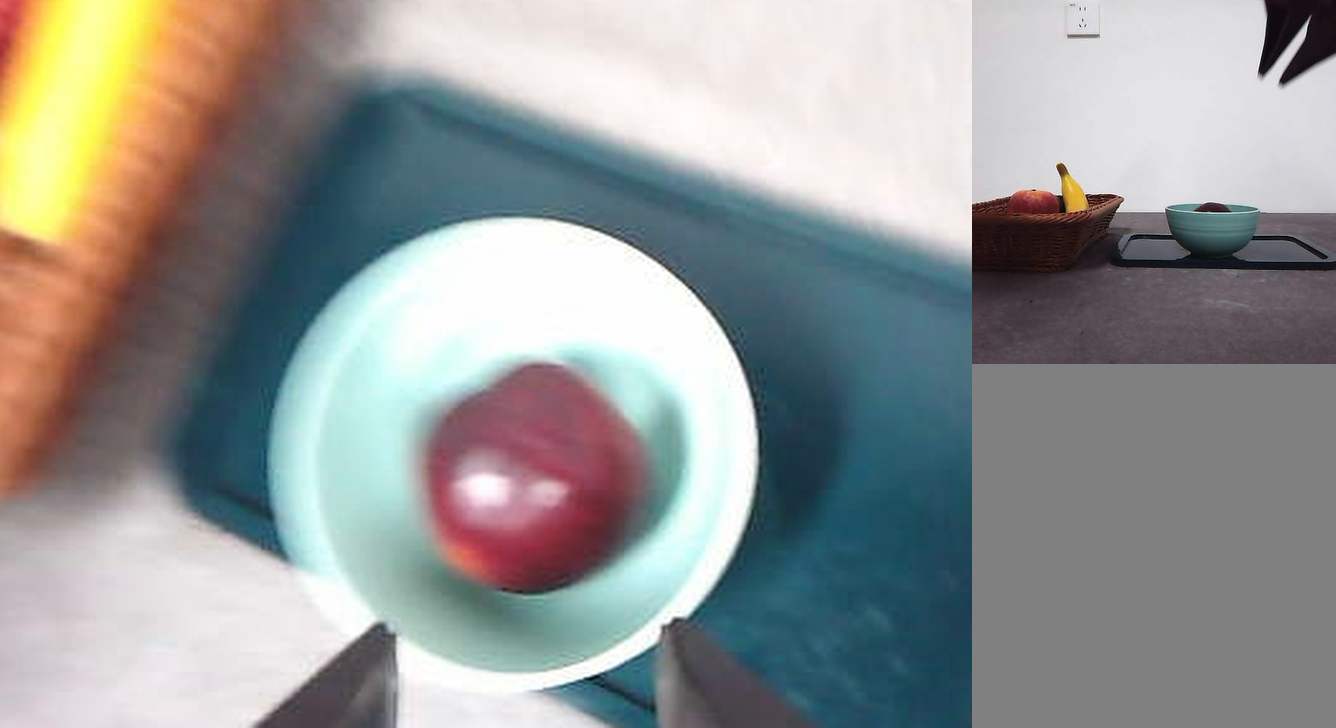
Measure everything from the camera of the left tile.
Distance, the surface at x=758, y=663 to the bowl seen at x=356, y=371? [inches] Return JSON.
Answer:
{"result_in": 5.4}
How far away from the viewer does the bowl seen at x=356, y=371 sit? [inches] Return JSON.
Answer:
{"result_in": 12.5}
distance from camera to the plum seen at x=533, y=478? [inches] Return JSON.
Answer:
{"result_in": 11.2}
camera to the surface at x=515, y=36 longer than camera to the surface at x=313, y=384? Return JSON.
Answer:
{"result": true}
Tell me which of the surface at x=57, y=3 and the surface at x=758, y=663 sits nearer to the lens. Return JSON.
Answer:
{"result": "surface at x=758, y=663"}
